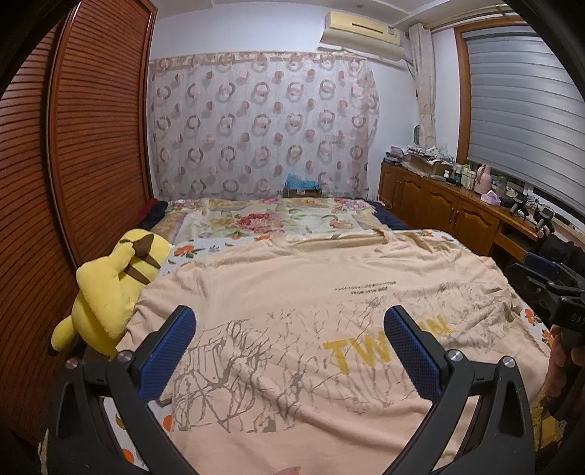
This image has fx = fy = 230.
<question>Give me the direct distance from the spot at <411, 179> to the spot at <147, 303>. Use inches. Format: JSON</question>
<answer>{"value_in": 82.3}</answer>
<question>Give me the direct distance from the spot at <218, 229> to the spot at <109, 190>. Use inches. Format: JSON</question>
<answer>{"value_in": 23.8}</answer>
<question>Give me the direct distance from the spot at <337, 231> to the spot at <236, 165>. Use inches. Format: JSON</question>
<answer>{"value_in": 52.9}</answer>
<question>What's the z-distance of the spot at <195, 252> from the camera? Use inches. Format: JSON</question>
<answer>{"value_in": 16.2}</answer>
